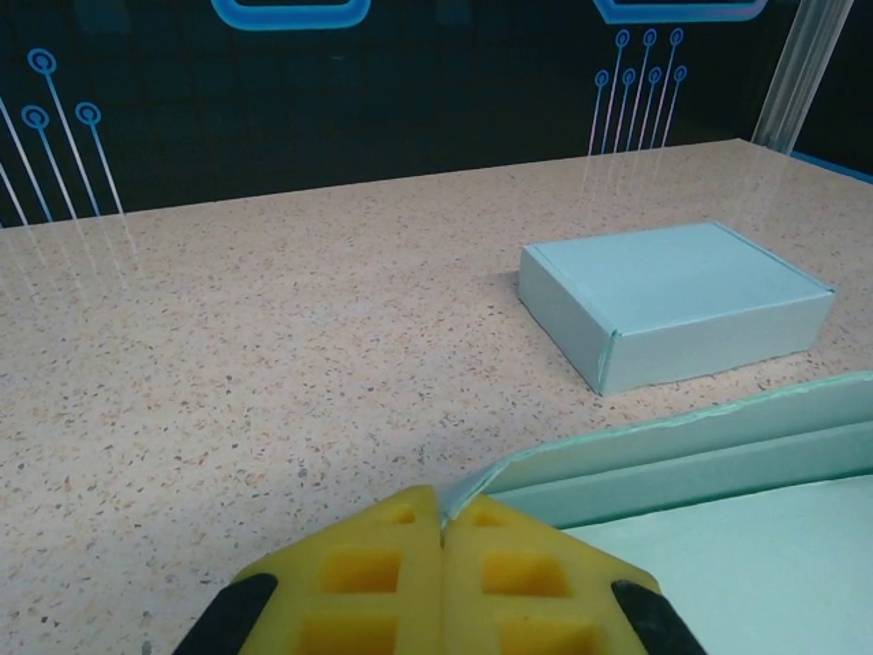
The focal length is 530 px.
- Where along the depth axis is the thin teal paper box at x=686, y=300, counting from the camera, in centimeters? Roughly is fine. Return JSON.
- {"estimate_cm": 29}
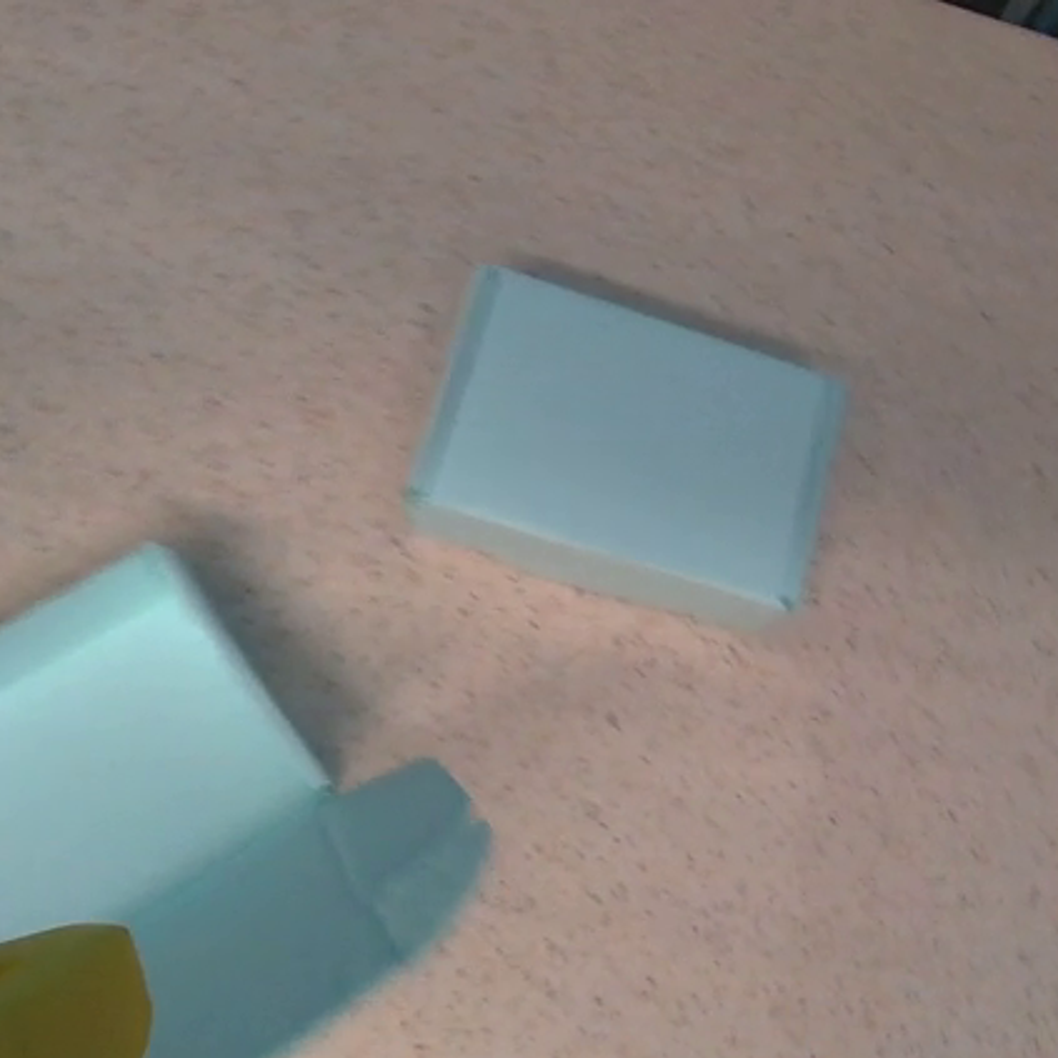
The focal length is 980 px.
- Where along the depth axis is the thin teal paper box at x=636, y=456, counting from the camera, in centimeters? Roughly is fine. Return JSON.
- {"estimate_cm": 37}
